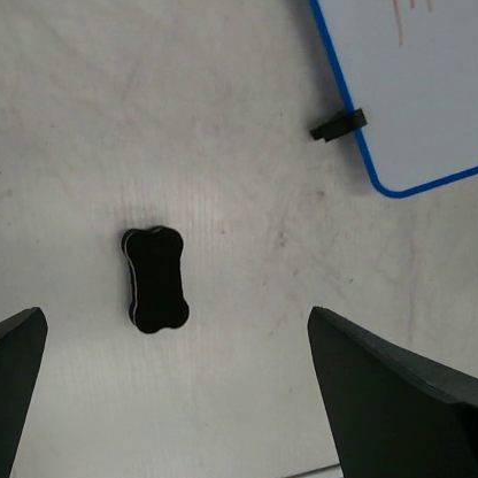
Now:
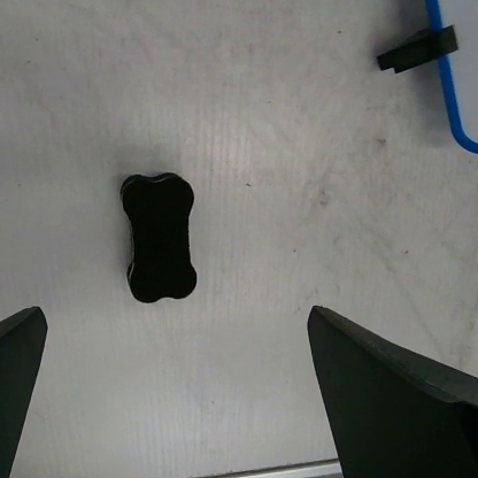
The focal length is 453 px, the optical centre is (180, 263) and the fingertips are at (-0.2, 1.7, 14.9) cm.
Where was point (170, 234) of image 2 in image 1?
[166, 273]
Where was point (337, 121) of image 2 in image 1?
[286, 179]
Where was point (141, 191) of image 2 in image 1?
[141, 239]
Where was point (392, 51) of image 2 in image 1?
[321, 126]
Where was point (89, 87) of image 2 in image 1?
[94, 161]
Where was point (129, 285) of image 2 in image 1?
[132, 320]
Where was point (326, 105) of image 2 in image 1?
[277, 167]
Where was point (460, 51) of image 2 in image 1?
[369, 125]
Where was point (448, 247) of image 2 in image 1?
[382, 274]
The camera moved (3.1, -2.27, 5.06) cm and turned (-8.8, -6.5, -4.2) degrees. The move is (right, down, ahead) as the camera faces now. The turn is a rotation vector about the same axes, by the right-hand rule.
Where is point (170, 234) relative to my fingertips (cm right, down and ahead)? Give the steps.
In image 1: (166, 273)
Lens distortion: small
Without the rotation = (166, 273) rotated by (8.8, 6.5, 4.2) degrees = (220, 204)
Shift in x = 220 - 170 = 50 px
Pixels from centre = 220 - 180 = 40 px
Depth = (focal length · move right - pixels from centre · move ahead) / shift = (453 · 3.1 - 40 · 5.06) / 50 = (1404.3 - 202.4) / 50 = 1201.9 / 50 = 24.0 cm
Right of the camera = (x - centre x) · depth / focal length = (170 - 180) · 24.0 / 453 = -0.5 cm
Down from the camera = (y - centre y) · depth / focal length = (234 - 263) · 24.0 / 453 = -1.5 cm
Offset = (right, down, depth) - fingertips = (-0.5, -1.5, 24.0) - (-0.2, 1.7, 14.9) = (-0.3, -3.2, 9.1) cm
Between the fingers? no
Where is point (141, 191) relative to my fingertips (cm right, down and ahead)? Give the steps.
In image 1: (141, 239)
Lens distortion: small
Without the rotation = (141, 239) rotated by (8.8, 6.5, 4.2) degrees = (197, 167)
Shift in x = 197 - 141 = 56 px
Pixels from centre = 197 - 180 = 17 px
Depth = (focal length · move right - pixels from centre · move ahead) / shift = (453 · 3.1 - 17 · 5.06) / 56 = (1404.3 - 86.02) / 56 = 1318.28 / 56 = 23.5 cm
Right of the camera = (x - centre x) · depth / focal length = (141 - 180) · 23.5 / 453 = -2.0 cm
Down from the camera = (y - centre y) · depth / focal length = (191 - 263) · 23.5 / 453 = -3.7 cm
Offset = (right, down, depth) - fingertips = (-2.0, -3.7, 23.5) - (-0.2, 1.7, 14.9) = (-1.8, -5.4, 8.6) cm
Between the fingers? no
